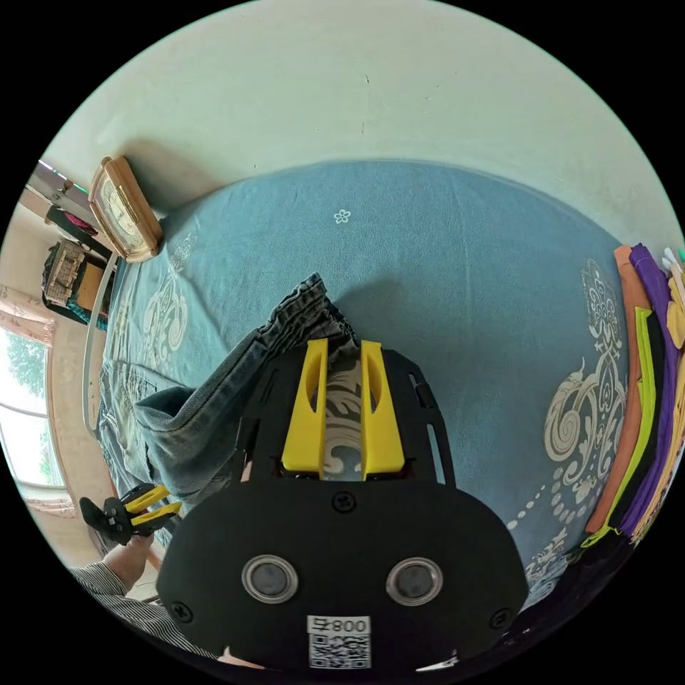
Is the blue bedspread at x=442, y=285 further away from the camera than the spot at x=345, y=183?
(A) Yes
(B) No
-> B
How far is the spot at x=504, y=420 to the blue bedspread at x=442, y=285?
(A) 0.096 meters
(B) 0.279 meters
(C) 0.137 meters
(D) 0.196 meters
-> C
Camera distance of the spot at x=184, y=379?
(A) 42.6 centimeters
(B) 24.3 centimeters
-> B
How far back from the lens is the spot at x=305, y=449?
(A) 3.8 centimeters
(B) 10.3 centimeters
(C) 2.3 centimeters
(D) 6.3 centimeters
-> D
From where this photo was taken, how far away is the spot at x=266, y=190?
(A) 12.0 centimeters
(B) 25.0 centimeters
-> B
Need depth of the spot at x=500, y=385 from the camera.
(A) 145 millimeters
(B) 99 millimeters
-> A
